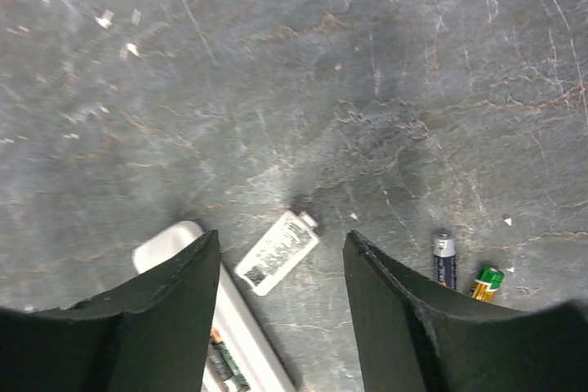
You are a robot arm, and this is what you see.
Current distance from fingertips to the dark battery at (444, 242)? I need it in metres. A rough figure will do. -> 0.08 m
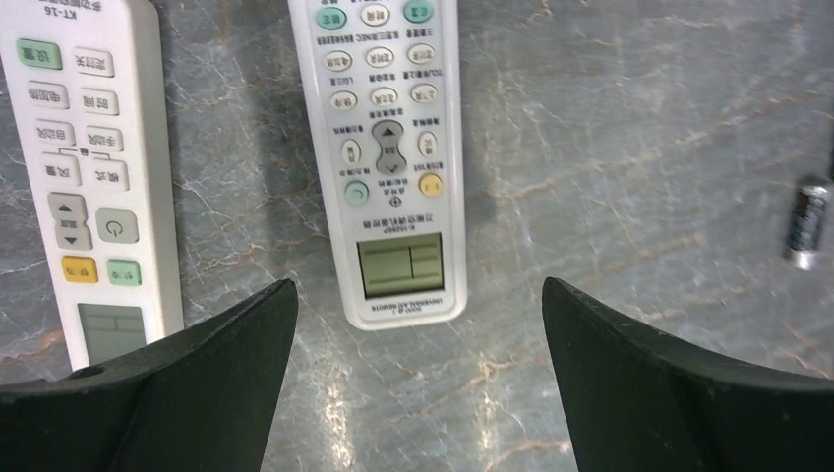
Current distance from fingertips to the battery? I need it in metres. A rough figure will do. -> 0.19 m
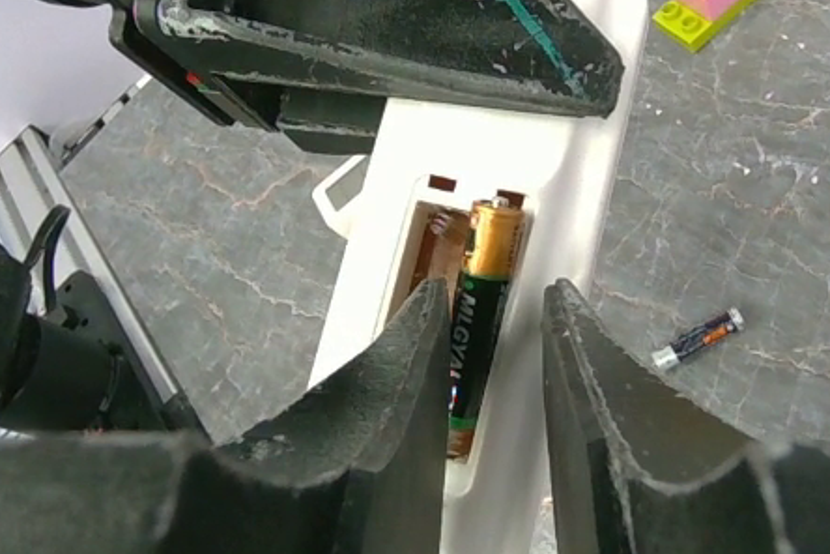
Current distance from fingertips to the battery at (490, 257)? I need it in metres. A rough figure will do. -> 0.01 m
